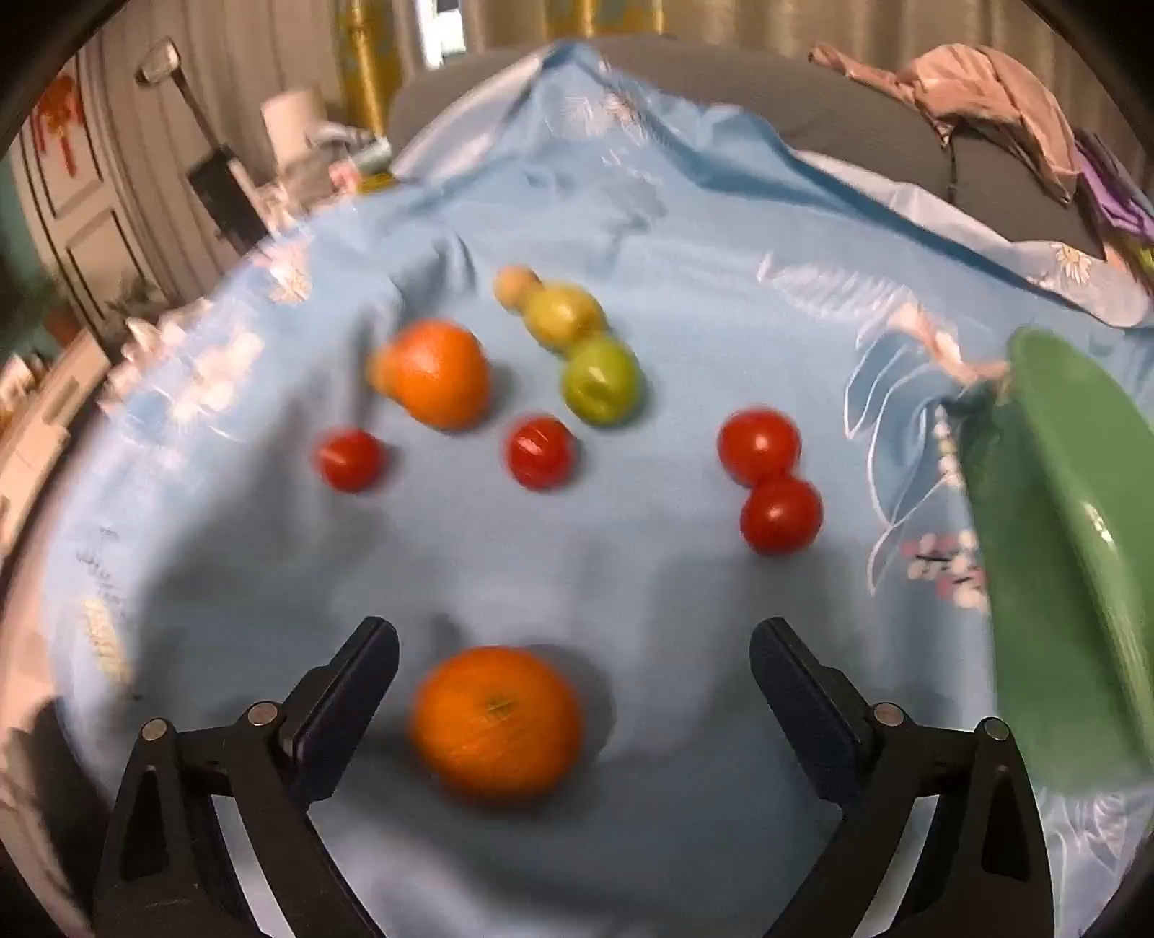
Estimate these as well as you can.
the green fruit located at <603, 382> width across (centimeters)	3.2
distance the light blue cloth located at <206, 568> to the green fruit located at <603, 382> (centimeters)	17.4
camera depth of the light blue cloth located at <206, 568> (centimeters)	12.8
